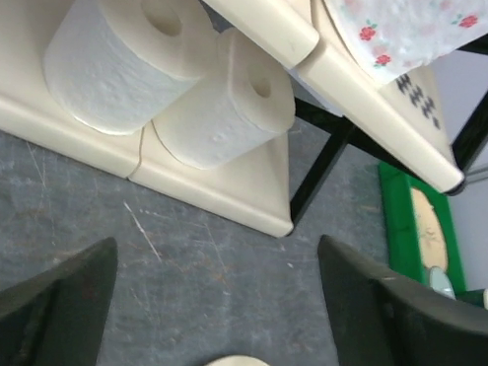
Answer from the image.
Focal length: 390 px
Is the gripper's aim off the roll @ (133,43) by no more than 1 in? No
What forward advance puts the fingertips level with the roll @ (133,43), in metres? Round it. 0.17 m
